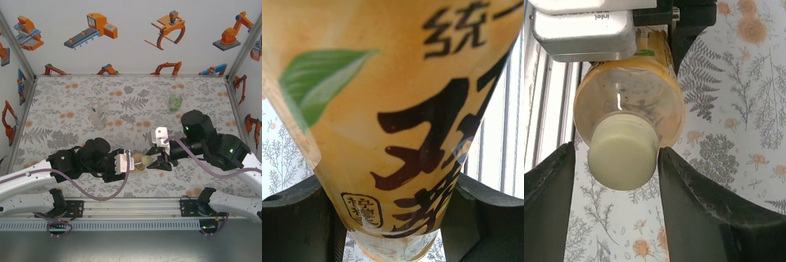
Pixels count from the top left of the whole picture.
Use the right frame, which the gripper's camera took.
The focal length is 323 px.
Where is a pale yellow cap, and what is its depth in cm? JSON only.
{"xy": [621, 155], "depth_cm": 13.5}
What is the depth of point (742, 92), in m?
0.472
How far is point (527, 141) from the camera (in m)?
0.439
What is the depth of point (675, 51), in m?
0.237
